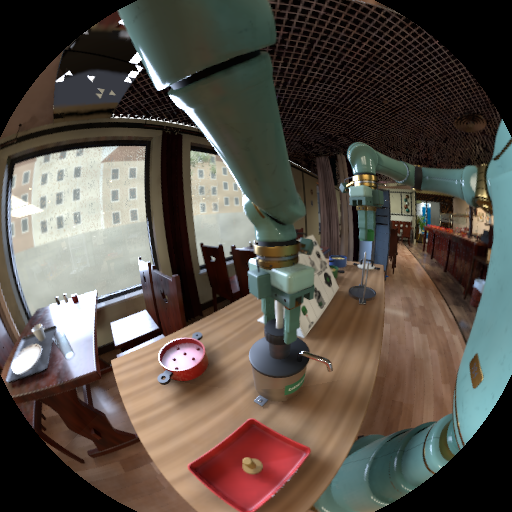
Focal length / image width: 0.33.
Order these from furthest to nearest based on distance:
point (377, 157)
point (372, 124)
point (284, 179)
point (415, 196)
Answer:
point (415, 196), point (372, 124), point (377, 157), point (284, 179)

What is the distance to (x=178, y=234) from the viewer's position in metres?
1.720

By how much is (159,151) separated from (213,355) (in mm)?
2044

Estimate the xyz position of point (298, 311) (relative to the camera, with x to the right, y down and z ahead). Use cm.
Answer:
(6.3, 8.2, 23.8)

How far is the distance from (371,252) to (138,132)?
3640mm

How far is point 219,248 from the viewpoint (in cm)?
150.8

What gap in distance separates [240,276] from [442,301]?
9.765 ft

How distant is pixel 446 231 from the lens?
7.182 feet

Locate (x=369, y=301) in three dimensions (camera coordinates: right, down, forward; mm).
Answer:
(498, 200, 612)

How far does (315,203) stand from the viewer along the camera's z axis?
492.4 cm

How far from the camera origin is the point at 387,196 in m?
2.157

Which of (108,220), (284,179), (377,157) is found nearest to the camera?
(284,179)

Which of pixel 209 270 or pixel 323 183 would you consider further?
pixel 323 183

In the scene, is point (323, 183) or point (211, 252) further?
point (323, 183)

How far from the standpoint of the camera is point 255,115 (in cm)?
8.0

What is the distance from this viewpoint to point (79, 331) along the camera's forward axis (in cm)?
46.4

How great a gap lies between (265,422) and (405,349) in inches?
65.56

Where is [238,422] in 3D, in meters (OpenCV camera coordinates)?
(-0.035, 0.329, 0.220)

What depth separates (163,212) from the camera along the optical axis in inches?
61.00

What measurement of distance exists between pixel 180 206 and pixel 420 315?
319.5 cm

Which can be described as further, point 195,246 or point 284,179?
point 195,246

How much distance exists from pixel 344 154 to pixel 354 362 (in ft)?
12.169

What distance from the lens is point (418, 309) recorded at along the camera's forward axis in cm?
143.9
